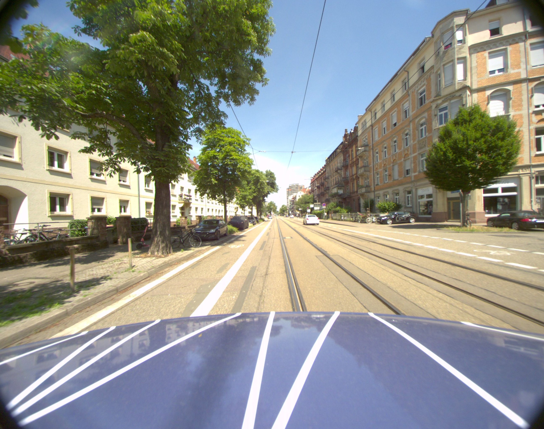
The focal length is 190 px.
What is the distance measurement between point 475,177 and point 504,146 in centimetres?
227

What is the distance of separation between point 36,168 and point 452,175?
2796 centimetres

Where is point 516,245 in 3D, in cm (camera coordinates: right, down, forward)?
(1049, 123, 822)

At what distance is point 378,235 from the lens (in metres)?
12.8

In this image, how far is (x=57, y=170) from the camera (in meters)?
13.0

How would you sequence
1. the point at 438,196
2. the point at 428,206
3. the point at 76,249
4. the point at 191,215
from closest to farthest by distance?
the point at 76,249 → the point at 438,196 → the point at 428,206 → the point at 191,215

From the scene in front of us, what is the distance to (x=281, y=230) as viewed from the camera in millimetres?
18341

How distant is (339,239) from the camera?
11633 millimetres

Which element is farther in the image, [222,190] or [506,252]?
[222,190]

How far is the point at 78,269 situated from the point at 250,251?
6.02m

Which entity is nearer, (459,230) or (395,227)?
(459,230)

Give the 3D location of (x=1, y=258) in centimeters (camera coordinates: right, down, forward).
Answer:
(-853, 131, 601)

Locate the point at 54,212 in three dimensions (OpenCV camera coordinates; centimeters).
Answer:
(-1520, -25, 1327)

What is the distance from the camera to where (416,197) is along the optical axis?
23.4 metres

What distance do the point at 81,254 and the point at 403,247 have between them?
46.5ft

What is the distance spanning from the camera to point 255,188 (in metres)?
36.1

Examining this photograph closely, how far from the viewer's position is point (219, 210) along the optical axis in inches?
1922

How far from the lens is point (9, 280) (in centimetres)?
530

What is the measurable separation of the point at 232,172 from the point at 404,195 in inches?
902

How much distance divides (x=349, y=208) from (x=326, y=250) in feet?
105

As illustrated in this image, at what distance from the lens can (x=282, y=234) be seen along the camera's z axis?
610 inches

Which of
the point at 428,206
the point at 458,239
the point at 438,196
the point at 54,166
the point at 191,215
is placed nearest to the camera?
the point at 458,239

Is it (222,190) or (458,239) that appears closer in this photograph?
(458,239)
